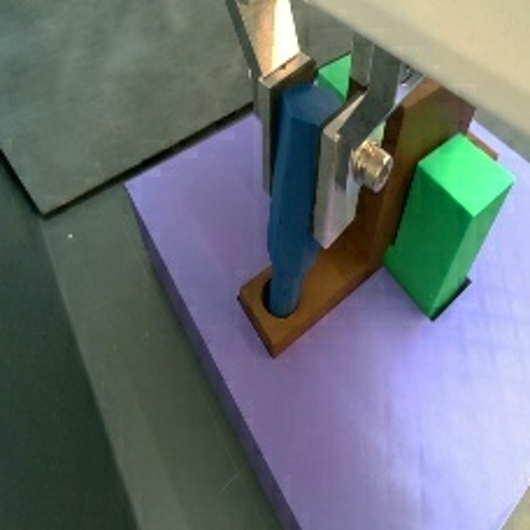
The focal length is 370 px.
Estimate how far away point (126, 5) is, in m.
0.302
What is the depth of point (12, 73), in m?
0.271
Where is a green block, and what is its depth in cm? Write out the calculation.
Pixel: (459, 191)
Edge pixels: (406, 207), (482, 243)
Size in pixels = √((482 − 406)² + (243 − 207)²) = 84 px
Physical size ≈ 3.7 cm
Depth = focal length × physical size / size in pixels = 370 × 3.7 / 84 = 16.3 cm
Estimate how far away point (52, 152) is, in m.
0.285
